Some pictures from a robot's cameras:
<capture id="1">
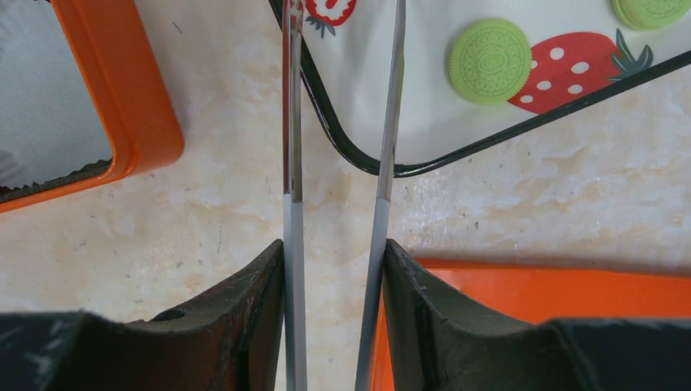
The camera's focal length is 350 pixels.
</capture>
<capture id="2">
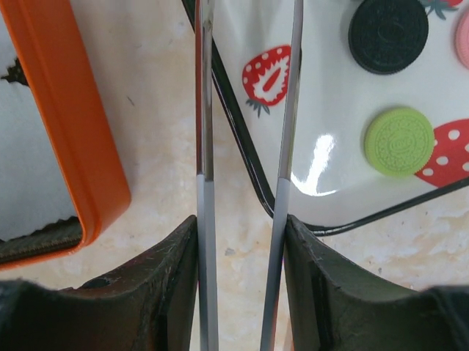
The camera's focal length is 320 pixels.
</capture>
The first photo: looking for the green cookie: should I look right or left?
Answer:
right
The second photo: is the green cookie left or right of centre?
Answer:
right
